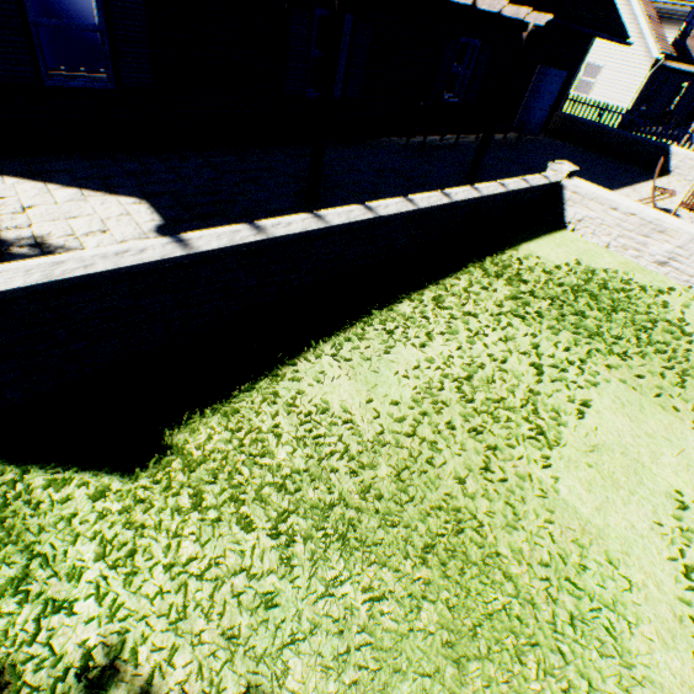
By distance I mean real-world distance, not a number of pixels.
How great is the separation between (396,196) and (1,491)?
7.28m

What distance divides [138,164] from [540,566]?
7.86 m

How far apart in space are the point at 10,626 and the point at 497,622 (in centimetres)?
330

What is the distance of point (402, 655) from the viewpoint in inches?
109

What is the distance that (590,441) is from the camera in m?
4.21

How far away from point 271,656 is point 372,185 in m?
7.61

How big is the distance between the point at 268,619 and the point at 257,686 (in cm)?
34

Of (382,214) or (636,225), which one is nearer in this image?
(382,214)

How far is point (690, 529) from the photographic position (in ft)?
12.0

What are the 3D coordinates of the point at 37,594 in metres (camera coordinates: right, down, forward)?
(-2.11, 1.68, 2.67)

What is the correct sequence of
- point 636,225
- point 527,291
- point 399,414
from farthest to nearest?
1. point 636,225
2. point 527,291
3. point 399,414

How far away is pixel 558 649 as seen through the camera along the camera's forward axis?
9.56ft

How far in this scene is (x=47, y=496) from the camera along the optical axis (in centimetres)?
308

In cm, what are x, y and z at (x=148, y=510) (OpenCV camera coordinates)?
(-158, 129, 313)

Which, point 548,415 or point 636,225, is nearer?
point 548,415

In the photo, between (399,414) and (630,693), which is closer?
(630,693)

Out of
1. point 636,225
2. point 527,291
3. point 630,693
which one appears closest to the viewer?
point 630,693

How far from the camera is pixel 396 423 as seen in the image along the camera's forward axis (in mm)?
4018

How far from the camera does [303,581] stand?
2.99 meters

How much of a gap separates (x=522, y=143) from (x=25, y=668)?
55.8 feet

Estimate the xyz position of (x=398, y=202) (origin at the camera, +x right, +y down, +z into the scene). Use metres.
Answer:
(0.68, -1.95, 5.22)

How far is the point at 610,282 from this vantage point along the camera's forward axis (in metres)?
6.71

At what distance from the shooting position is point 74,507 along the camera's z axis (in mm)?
3050
